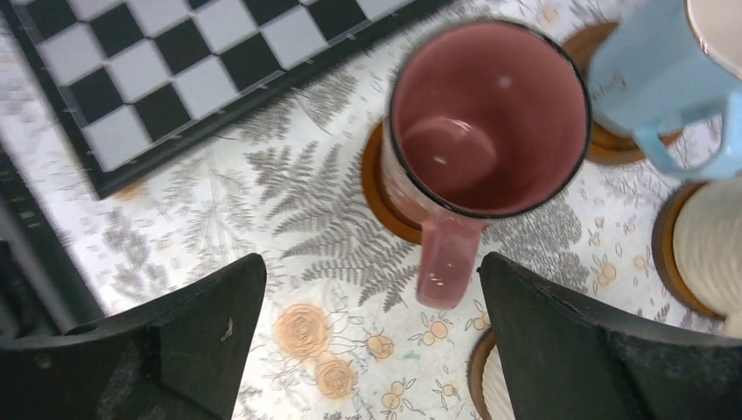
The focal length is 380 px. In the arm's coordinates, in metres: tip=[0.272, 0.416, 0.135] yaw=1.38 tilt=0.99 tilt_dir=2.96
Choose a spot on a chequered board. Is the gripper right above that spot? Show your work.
Chequered board: at (156, 69)
Where the gripper would land: (376, 259)
Error right in the image ≈ -0.157 m
Error up in the image ≈ 0.135 m
Image right, in the arm's axes = (cos(yaw), sin(yaw)) = (cos(1.38), sin(1.38)) = (0.190, 0.982)
Image up, in the arm's axes = (-sin(yaw), cos(yaw)) = (-0.982, 0.190)
Move = error right × image right + error up × image up = -0.157 × (0.190, 0.982) + 0.135 × (-0.982, 0.190) = (-0.162, -0.129) m
Target = tip + move = (0.272, 0.416) + (-0.162, -0.129) = (0.110, 0.287) m
Length of the move = √((-0.162)² + (-0.129)²) = 0.207 m
Lined up (within 0.02 m)? 0.207 ≥ 0.02, so no
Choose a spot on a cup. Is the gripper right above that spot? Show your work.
Cup: at (483, 162)
Where the gripper would land: (376, 259)
Error right in the image ≈ 0.077 m
Error up in the image ≈ 0.068 m
Image right, in the arm's axes = (cos(yaw), sin(yaw)) = (cos(1.38), sin(1.38)) = (0.190, 0.982)
Image up, in the arm's axes = (-sin(yaw), cos(yaw)) = (-0.982, 0.190)
Move = error right × image right + error up × image up = 0.077 × (0.190, 0.982) + 0.068 × (-0.982, 0.190) = (-0.052, 0.089) m
Target = tip + move = (0.272, 0.416) + (-0.052, 0.089) = (0.220, 0.505) m
Length of the move = √((-0.052)² + 0.089²) = 0.103 m
Lined up (within 0.02 m)? 0.103 ≥ 0.02, so no
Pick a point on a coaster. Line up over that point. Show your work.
Coaster: at (614, 150)
Where the gripper would land: (376, 259)
Error right in the image ≈ 0.173 m
Error up in the image ≈ 0.077 m
Image right, in the arm's axes = (cos(yaw), sin(yaw)) = (cos(1.38), sin(1.38)) = (0.190, 0.982)
Image up, in the arm's axes = (-sin(yaw), cos(yaw)) = (-0.982, 0.190)
Move = error right × image right + error up × image up = 0.173 × (0.190, 0.982) + 0.077 × (-0.982, 0.190) = (-0.043, 0.185) m
Target = tip + move = (0.272, 0.416) + (-0.043, 0.185) = (0.229, 0.601) m
Length of the move = √((-0.043)² + 0.185²) = 0.190 m
Lined up before the move (within 0.02 m)? 0.190 ≥ 0.02, so no
